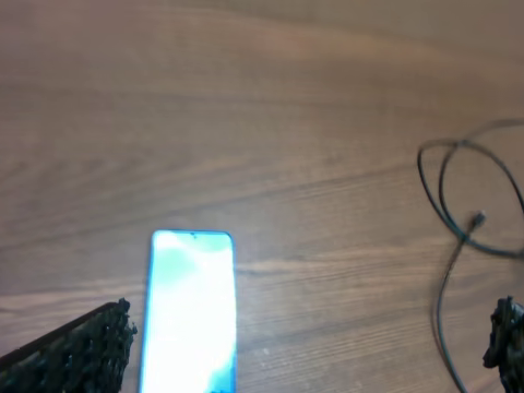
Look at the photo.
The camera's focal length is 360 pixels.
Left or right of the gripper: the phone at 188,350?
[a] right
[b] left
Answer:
b
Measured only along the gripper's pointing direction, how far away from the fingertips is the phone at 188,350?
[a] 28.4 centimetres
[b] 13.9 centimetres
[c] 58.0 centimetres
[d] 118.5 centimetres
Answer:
b
